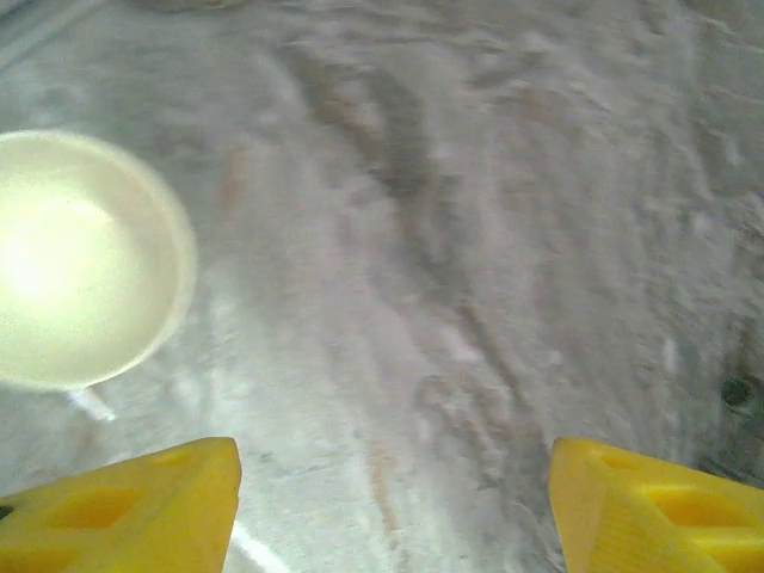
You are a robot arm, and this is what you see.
Given the gripper's current pointing direction, how far ahead of the fingertips is the plain white bowl at (78, 257), in cm? I'd say 16 cm.
Test item: indicate whether the plain white bowl at (78, 257) is located left or right of the gripper. Left!
